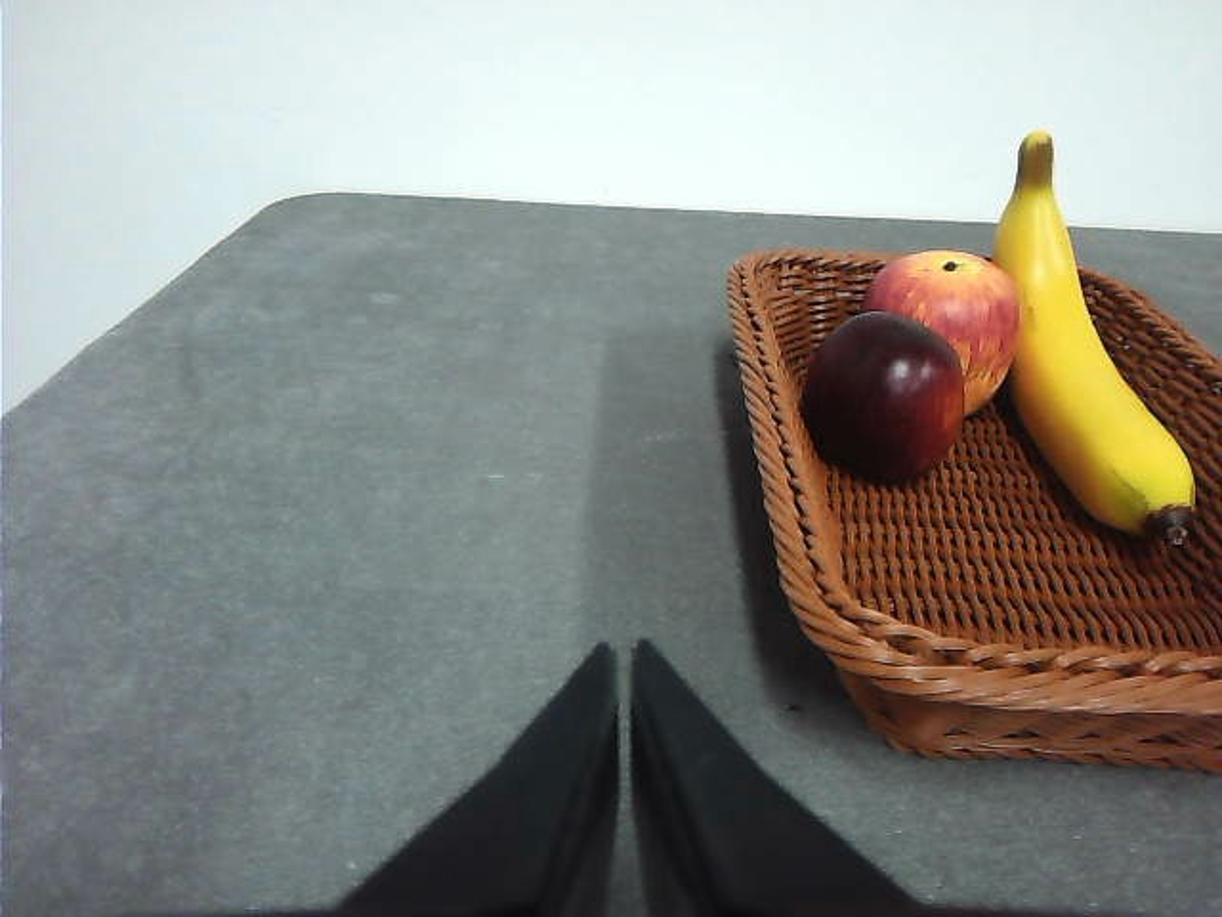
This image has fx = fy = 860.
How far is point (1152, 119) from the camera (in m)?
0.659
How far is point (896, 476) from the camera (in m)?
0.347
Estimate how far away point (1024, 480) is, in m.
0.361
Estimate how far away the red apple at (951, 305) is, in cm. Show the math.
Physical size ≈ 6.6 cm
Endpoints: (906, 257), (1009, 369)
Size in the image = √((1009 − 906)² + (369 − 257)²) = 152 px
Depth = focal length × physical size ÷ size in the image = 860 × 6.6 ÷ 152 = 37.3 cm
